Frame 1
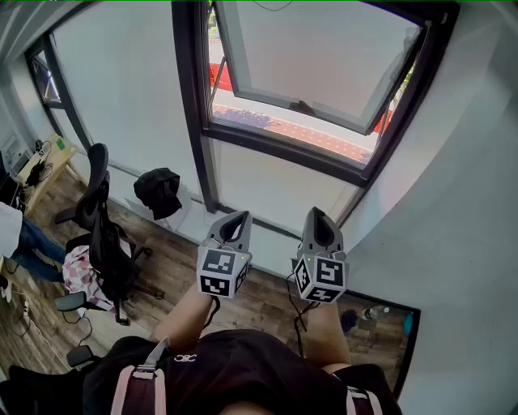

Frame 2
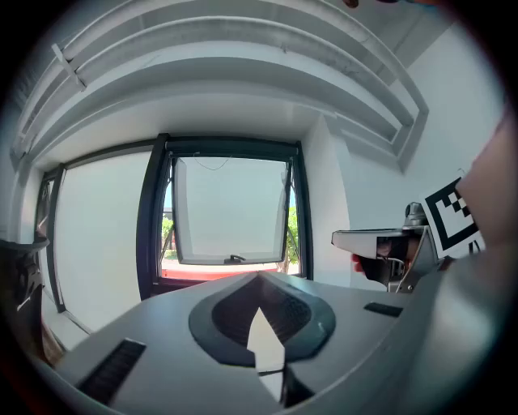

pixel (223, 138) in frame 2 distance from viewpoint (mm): 704
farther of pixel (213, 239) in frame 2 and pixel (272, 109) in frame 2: pixel (213, 239) in frame 2
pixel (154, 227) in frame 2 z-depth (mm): 523
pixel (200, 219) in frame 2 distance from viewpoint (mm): 796
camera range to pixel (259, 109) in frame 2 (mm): 530
